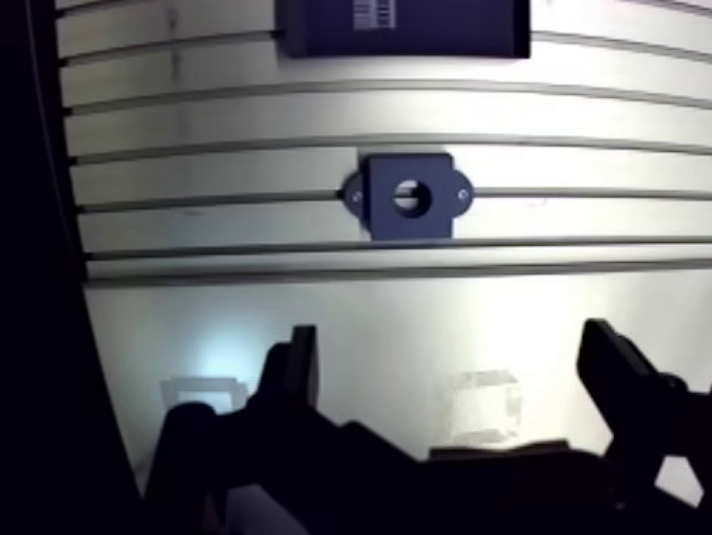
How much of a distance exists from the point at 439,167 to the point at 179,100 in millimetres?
246

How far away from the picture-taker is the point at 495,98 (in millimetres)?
473

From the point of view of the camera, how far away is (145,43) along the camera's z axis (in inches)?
17.63

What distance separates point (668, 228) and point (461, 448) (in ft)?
1.11

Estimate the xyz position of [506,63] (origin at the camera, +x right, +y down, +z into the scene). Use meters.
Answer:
(0.138, -0.187, 0.462)

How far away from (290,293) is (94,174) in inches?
9.05

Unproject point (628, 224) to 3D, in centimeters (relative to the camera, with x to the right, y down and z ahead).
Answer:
(28.3, -4.6, 51.5)

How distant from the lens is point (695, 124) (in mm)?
478

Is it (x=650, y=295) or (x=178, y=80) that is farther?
(x=650, y=295)

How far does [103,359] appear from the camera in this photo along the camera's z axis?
543 mm

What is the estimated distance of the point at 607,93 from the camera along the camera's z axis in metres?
0.48

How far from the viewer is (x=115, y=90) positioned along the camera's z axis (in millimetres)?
461

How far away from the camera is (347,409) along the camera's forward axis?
57.4 cm

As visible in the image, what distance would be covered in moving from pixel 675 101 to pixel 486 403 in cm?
38.3

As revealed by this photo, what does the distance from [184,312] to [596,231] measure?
0.42 m

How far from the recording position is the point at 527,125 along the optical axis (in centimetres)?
48.1

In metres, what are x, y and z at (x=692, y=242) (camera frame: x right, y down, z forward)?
(0.377, -0.029, 0.527)

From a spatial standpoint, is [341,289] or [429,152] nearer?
[429,152]

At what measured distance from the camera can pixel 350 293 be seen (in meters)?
0.53

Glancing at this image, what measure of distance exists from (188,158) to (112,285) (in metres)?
0.15
